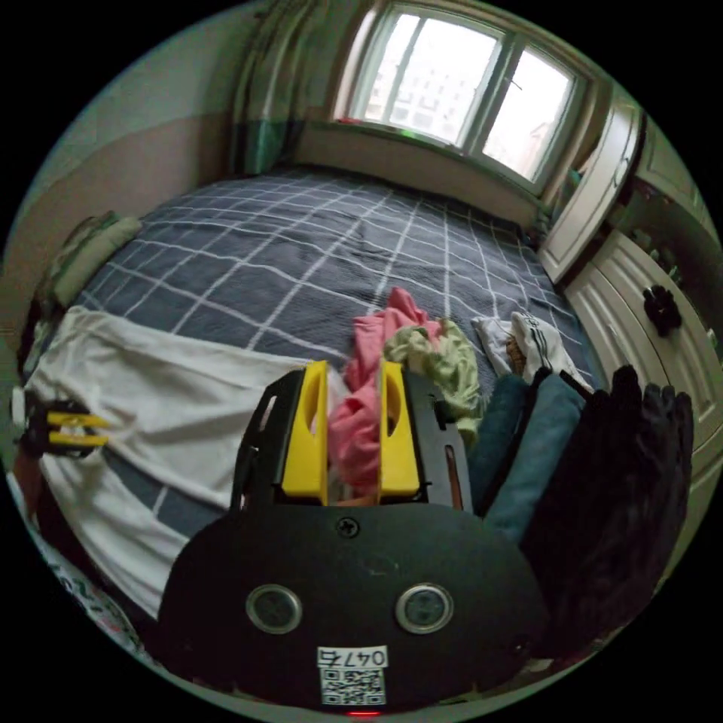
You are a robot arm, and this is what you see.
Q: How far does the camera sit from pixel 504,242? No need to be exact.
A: The scene depth at pixel 504,242 is 97 cm.
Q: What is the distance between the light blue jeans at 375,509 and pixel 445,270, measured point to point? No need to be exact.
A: I don't see any light blue jeans in this image.
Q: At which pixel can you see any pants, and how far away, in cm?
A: 173,376, 26 cm
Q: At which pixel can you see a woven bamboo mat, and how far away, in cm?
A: I don't see the woven bamboo mat anywhere in the frame.
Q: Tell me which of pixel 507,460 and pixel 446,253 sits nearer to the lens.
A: In the depth comparison of pixel 507,460 and pixel 446,253, the closer one is pixel 507,460.
